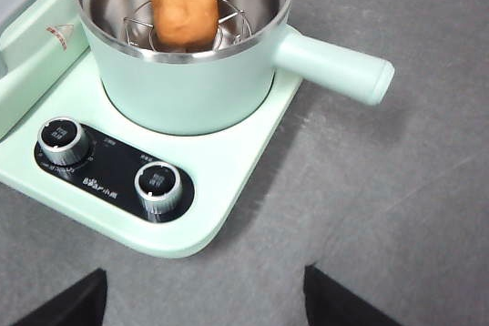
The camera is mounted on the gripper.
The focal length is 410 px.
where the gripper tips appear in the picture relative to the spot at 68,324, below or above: above
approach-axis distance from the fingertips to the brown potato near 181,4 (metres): 0.22
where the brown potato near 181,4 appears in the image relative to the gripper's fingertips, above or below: above
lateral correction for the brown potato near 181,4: left
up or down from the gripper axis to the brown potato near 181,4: up
